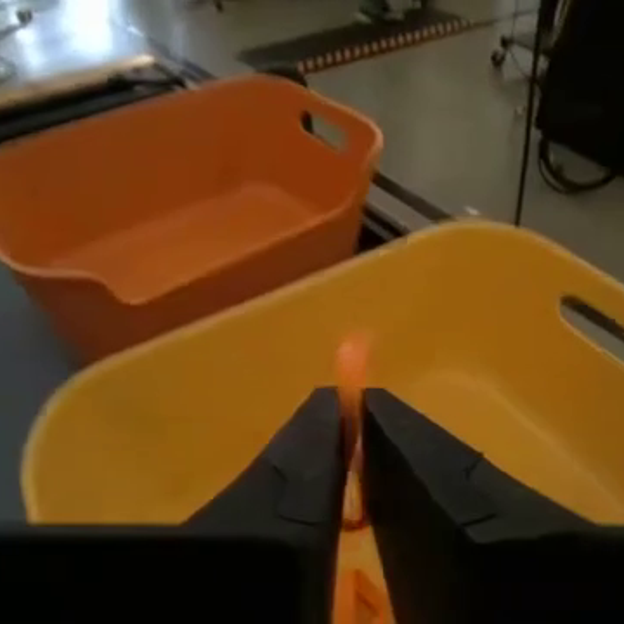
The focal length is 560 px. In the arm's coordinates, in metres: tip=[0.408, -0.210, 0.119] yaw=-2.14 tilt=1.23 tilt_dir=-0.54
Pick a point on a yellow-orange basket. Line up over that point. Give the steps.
Yellow-orange basket: pixel (574, 432)
Going straight down, the gripper lands: below the picture
Offset right in the picture ≈ 0.096 m
Offset up in the picture ≈ 0.076 m
Picture right, in the arm's axes = (cos(yaw), sin(yaw)) = (cos(-2.14), sin(-2.14)) = (-0.539, -0.842)
Picture up, in the arm's axes = (-sin(yaw), cos(yaw)) = (0.842, -0.539)
Move = offset right × picture right + offset up × picture up = 0.096 × (-0.539, -0.842) + 0.076 × (0.842, -0.539) = (0.012, -0.122) m
Target = tip + move = (0.408, -0.210) + (0.012, -0.122) = (0.420, -0.332) m
Length of the move = √(0.012² + (-0.122)²) = 0.123 m
Lined up before the move (within 0.02 m)? 0.123 ≥ 0.02, so no
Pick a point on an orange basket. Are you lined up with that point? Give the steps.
Orange basket: pixel (175, 207)
Going straight down, the gripper lands: below the picture
Offset right in the picture ≈ -0.104 m
Offset up in the picture ≈ 0.270 m
Picture right, in the arm's axes = (cos(yaw), sin(yaw)) = (cos(-2.14), sin(-2.14)) = (-0.539, -0.842)
Picture up, in the arm's axes = (-sin(yaw), cos(yaw)) = (0.842, -0.539)
Move = offset right × picture right + offset up × picture up = -0.104 × (-0.539, -0.842) + 0.270 × (0.842, -0.539) = (0.283, -0.058) m
Target = tip + move = (0.408, -0.210) + (0.283, -0.058) = (0.691, -0.268) m
Length of the move = √(0.283² + (-0.058)²) = 0.289 m
Lined up (within 0.02 m)? 0.289 ≥ 0.02, so no
